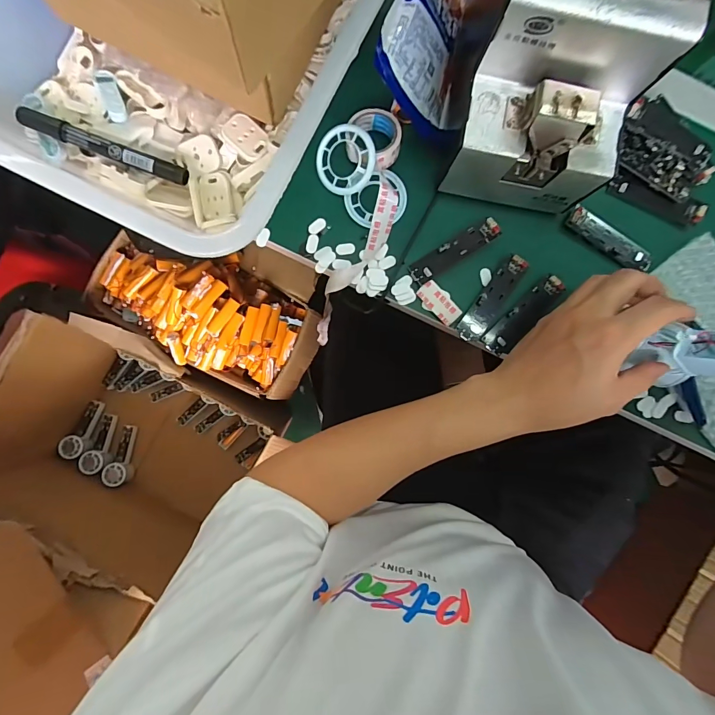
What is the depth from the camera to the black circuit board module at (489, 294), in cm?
36.9
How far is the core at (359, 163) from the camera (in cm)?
35.6
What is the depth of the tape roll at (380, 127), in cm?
36.3
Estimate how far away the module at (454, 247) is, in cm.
36.7
